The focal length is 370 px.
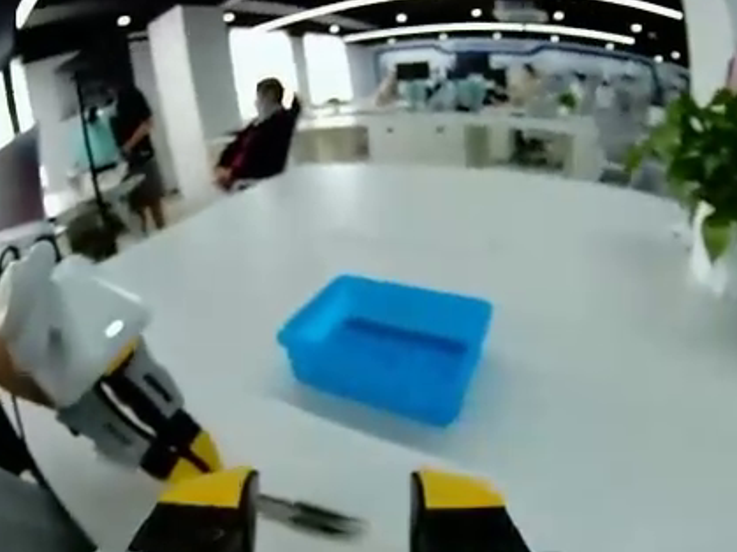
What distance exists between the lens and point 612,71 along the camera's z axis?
3898 mm

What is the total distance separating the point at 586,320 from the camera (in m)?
0.385

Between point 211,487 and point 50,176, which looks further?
point 50,176

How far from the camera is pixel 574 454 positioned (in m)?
0.239

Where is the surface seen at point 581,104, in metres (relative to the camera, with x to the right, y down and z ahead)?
(2.752, -2.167, 3.822)

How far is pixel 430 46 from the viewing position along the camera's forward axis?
4828 mm

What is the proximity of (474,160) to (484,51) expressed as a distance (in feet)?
10.230

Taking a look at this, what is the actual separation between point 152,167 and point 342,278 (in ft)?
7.452

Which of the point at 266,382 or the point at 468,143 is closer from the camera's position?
the point at 266,382

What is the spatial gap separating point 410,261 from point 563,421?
0.329 meters

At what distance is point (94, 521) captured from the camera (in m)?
0.187

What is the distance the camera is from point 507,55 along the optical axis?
4497mm

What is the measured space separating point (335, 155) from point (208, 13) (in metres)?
2.129

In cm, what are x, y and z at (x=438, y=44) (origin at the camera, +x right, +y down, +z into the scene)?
(113.9, -347.0, 477.9)

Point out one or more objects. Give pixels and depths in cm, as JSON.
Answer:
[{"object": "container", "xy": [387, 341], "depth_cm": 37.9}]

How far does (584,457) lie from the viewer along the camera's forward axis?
0.233m

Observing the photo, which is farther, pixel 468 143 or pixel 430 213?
pixel 468 143

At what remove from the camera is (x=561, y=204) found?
74.0cm
